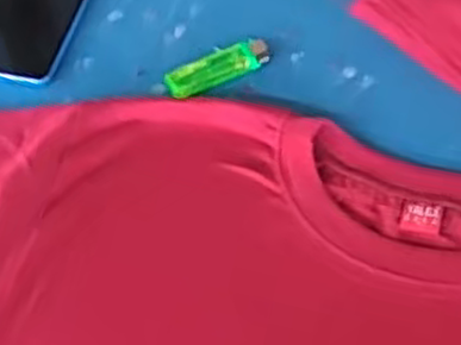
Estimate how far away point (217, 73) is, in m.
0.641
